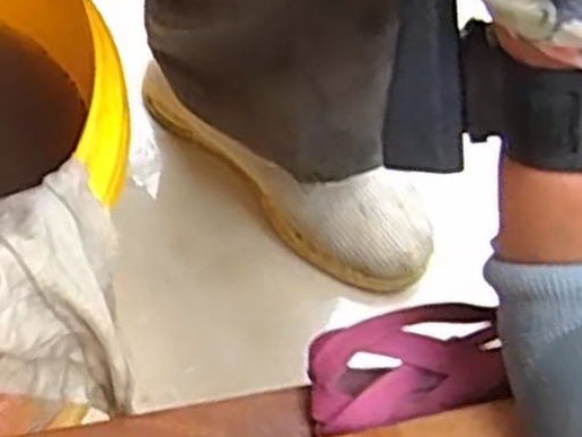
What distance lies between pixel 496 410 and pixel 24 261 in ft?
0.61

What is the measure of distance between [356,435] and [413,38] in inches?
6.18

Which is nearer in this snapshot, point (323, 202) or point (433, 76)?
point (433, 76)

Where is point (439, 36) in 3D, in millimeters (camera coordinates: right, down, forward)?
(51, -64, 317)

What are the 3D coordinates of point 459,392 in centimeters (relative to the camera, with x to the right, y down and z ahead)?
(6.7, 6.9, 37.9)

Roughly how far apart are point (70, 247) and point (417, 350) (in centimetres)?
15.0

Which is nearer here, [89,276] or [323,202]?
[89,276]

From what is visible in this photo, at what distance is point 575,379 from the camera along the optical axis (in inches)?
12.34

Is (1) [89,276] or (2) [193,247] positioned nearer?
(1) [89,276]

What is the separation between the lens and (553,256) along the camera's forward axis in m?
0.32

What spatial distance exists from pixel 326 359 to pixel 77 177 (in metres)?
0.13

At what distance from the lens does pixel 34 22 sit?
461mm

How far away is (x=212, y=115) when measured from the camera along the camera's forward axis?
58.2cm

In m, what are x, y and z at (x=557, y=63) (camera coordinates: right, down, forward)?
(0.082, -0.048, 0.285)

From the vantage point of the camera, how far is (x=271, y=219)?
2.058 ft

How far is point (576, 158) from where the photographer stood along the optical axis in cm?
29.9

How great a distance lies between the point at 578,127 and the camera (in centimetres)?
29.1

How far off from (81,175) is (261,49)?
0.642 ft

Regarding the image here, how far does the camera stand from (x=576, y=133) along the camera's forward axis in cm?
29.2

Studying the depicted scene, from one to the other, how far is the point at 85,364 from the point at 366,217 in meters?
0.25

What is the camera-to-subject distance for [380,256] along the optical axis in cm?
59.3
